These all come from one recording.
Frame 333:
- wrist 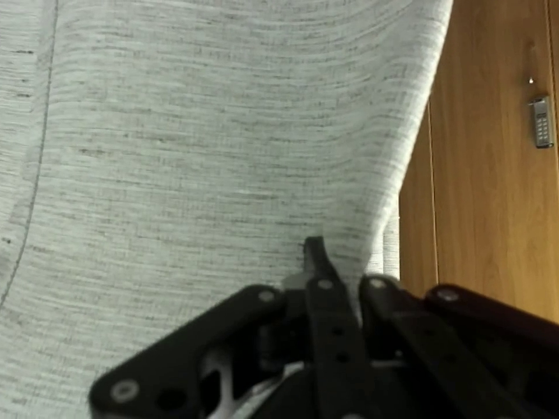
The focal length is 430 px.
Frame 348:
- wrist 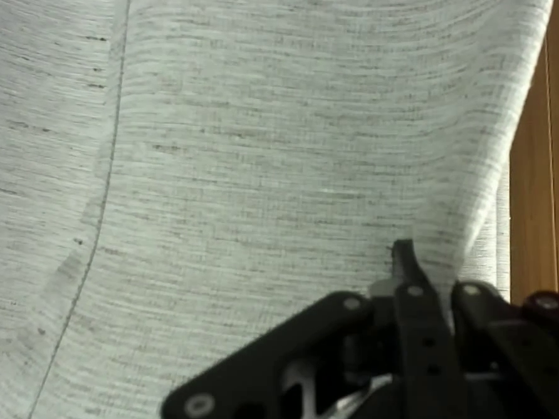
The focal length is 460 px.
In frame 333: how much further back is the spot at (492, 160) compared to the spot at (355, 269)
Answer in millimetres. 1146
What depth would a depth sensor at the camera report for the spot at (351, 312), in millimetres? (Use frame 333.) 108
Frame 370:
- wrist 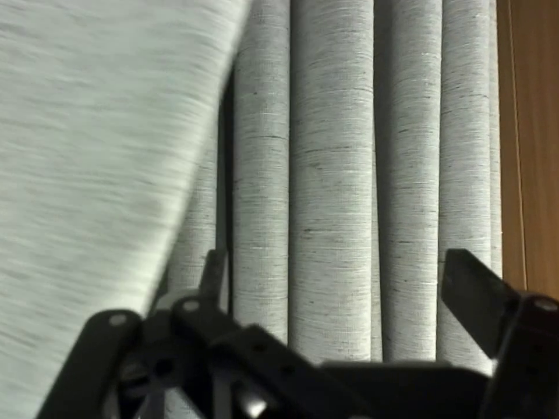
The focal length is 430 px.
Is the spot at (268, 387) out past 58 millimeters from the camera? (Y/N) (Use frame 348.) Y
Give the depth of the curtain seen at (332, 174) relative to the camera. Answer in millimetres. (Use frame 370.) 453
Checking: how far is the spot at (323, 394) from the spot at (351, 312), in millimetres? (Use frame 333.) 33
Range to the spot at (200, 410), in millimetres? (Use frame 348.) 87
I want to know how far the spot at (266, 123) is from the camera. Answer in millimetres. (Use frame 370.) 456
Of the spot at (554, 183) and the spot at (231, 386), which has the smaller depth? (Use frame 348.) spot at (231, 386)
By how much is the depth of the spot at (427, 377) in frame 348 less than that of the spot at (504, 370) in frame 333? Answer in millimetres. 24
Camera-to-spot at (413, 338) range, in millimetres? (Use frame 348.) 96
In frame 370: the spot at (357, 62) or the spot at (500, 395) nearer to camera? spot at (500, 395)
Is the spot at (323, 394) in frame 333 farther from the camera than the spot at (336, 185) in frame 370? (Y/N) N
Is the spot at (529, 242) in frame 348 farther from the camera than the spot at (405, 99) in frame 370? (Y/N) Y
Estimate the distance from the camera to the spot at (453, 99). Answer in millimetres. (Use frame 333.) 1386
